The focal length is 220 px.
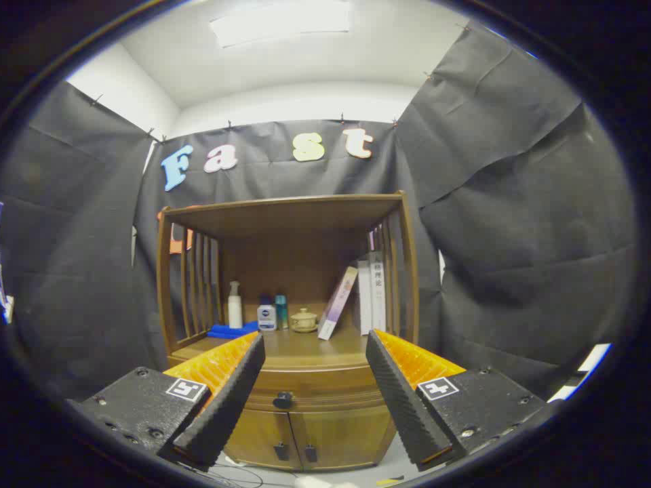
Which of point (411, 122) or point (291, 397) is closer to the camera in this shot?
point (291, 397)

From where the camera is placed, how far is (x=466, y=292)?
0.87 meters

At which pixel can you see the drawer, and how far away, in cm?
[311, 393], 36.3 cm

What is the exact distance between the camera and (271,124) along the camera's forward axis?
4.294 ft

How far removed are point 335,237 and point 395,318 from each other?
0.38m

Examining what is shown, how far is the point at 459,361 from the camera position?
753 millimetres

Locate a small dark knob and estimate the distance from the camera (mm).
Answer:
(283,400), 338 mm

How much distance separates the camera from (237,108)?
4.809 feet

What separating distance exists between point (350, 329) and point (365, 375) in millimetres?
283

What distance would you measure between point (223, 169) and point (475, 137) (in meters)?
1.40

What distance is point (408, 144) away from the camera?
1.23 metres

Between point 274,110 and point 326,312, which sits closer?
point 326,312

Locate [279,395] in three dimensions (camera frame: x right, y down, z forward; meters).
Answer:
(-0.097, 0.376, 0.352)

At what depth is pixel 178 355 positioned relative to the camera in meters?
0.36

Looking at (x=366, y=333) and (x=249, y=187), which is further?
(x=249, y=187)

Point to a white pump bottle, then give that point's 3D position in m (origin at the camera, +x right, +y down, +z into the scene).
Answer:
(234, 306), at (-0.311, 0.248, 0.679)

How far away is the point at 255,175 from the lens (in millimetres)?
1214

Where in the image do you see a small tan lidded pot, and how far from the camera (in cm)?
(304, 320), 66.7 cm

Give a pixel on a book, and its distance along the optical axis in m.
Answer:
(338, 302), 0.590 m

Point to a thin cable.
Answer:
(237, 474)

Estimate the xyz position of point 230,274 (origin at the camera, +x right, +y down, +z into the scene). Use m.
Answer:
(-0.348, 0.129, 0.740)

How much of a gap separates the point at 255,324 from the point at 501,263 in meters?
0.97

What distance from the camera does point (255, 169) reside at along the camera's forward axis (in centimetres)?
122.3
